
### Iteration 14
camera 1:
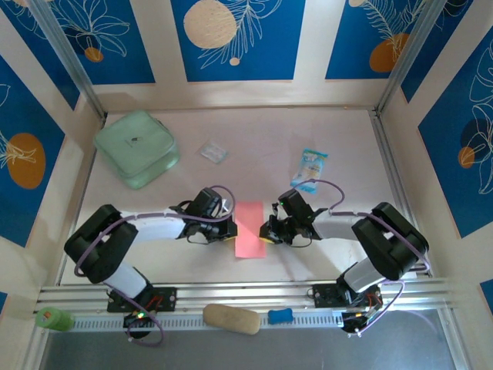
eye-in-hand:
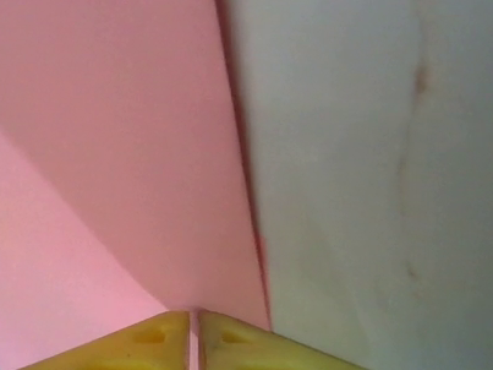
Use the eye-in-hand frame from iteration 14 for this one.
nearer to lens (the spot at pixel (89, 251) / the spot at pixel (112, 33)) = the spot at pixel (112, 33)
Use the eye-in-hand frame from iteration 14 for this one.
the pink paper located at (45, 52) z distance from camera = 8.0cm

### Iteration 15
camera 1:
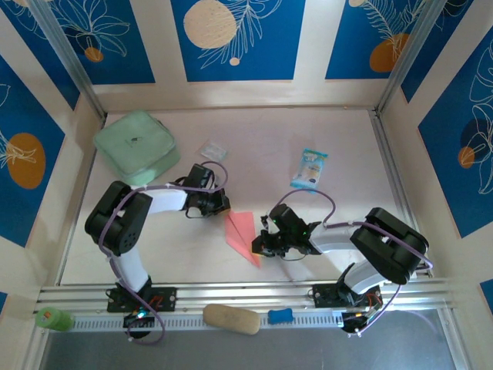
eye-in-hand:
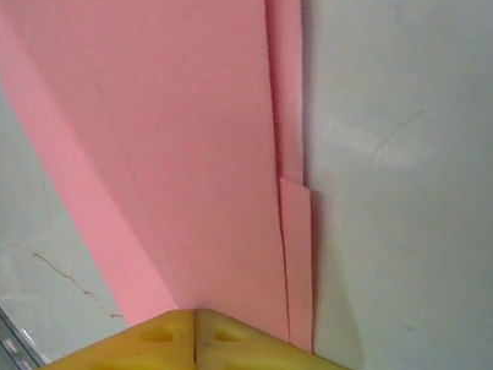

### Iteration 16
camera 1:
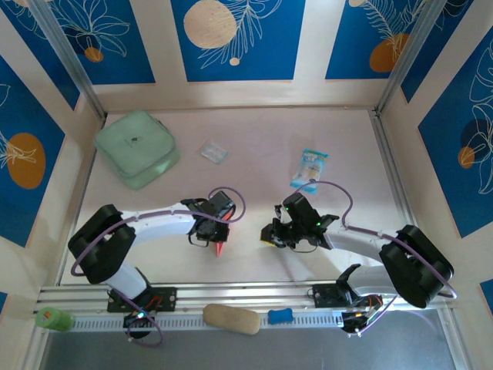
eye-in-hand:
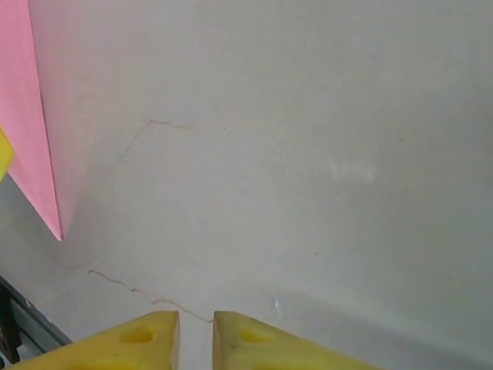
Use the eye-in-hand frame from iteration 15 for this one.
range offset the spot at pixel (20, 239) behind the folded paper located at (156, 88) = 8.4cm
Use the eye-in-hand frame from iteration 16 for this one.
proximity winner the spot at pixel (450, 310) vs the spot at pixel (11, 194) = the spot at pixel (450, 310)
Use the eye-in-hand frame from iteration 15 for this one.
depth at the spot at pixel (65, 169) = 11.7cm
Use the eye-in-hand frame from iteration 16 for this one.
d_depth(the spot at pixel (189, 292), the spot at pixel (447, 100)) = 7.7cm
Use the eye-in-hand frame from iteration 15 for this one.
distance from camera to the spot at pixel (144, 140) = 8.7cm
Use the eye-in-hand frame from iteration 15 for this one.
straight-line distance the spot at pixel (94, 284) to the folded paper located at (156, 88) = 7.1cm
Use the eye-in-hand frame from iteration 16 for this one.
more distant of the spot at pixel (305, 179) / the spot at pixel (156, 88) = the spot at pixel (156, 88)
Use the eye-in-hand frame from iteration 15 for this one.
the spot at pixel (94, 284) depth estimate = 12.9cm
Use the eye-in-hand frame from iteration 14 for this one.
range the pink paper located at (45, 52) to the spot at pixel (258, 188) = 4.5cm
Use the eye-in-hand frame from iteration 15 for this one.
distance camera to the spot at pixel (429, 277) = 5.8cm
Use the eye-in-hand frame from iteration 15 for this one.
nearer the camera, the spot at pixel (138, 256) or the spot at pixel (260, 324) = the spot at pixel (260, 324)
